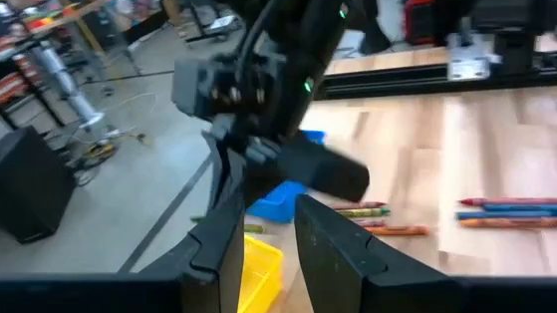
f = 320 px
TCP aim correction toward the blue crayon at (529, 213) (mm) = right by 294 / down by 121
pre-approach fingertip alignment for the blue bin at (274, 207) (mm) = right by 32 / down by 156
remaining stroke from the gripper tips to the blue bin at (274, 207) (mm) = 272
the red crayon at (478, 202) sideways distance from gripper (mm) = right by 263
axial distance tip to the red crayon at (478, 202) (mm) = 230
